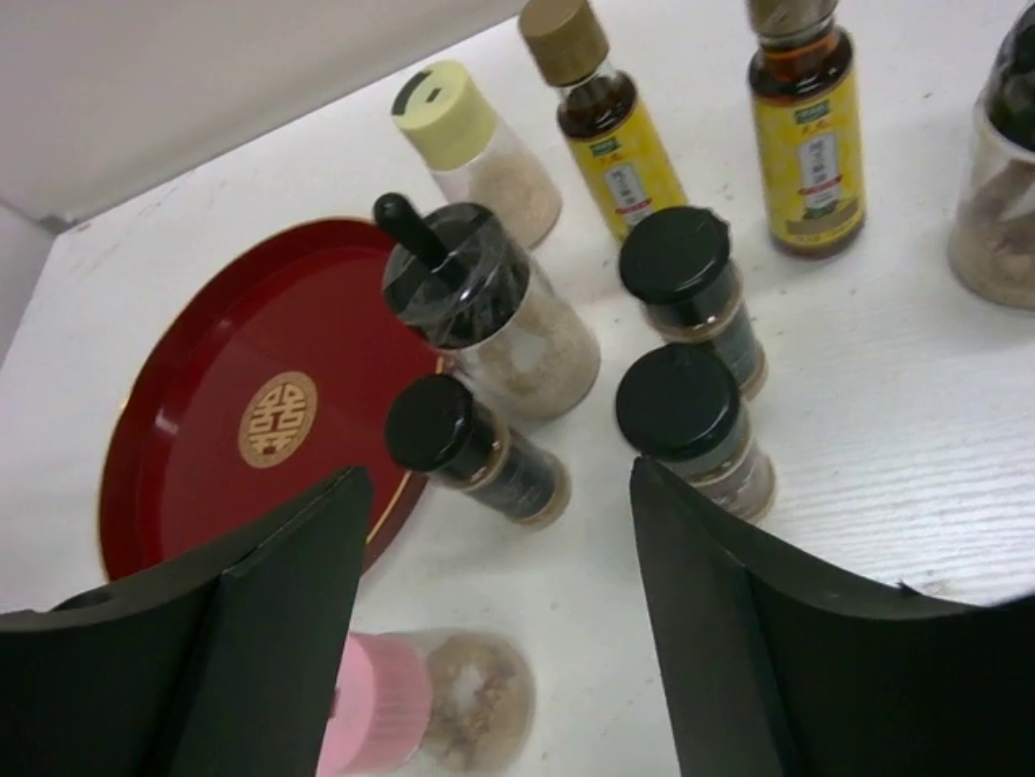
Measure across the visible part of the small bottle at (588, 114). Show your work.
Real size ~ 3.5 cm
Edge pixels: (560, 127), (636, 92)
Size in the image = sqrt((636 - 560)**2 + (127 - 92)**2) = 84 px
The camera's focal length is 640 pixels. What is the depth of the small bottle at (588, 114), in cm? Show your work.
Depth = focal length * real size / size in the image = 640 * 3.5 / 84 = 26.7 cm
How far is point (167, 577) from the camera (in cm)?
8.3
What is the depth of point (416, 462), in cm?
24.1
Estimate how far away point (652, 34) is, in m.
0.43
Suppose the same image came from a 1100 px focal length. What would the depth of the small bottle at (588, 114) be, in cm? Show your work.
Depth = focal length * real size / size in the image = 1100 * 3.5 / 84 = 45.8 cm
